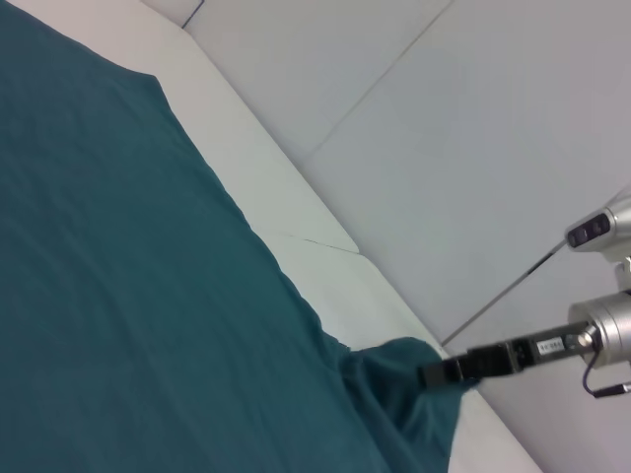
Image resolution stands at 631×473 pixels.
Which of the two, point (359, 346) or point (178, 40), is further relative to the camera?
point (178, 40)

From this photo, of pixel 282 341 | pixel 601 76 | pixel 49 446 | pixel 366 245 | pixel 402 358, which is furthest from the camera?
pixel 366 245

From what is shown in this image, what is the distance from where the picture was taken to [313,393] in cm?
47.5

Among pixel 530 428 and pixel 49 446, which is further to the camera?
pixel 530 428

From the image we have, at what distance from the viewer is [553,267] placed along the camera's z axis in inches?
30.51

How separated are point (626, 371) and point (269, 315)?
0.475 meters

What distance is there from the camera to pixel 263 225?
68.0 centimetres

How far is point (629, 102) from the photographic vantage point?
0.724 m

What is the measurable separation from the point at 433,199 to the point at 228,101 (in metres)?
0.365

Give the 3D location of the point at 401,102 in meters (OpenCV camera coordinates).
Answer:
(0.136, -0.201, 0.881)

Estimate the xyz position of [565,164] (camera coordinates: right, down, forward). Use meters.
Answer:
(0.323, -0.096, 0.763)

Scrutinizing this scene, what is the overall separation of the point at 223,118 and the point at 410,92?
274 mm

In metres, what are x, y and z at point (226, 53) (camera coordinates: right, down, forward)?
(-0.144, -0.327, 1.056)

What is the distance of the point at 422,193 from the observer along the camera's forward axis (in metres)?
0.865

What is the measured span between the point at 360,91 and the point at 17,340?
71.3 centimetres

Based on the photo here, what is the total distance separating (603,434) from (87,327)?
2.147 ft

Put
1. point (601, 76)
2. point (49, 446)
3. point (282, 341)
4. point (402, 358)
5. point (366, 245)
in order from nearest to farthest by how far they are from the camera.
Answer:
1. point (49, 446)
2. point (282, 341)
3. point (402, 358)
4. point (601, 76)
5. point (366, 245)

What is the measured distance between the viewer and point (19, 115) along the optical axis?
45.7 cm

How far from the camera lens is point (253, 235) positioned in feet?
2.026

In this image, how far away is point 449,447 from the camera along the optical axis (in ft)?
1.906

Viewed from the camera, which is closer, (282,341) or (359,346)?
(282,341)

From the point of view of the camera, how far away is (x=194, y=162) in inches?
25.45

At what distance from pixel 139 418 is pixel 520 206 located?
61.4cm
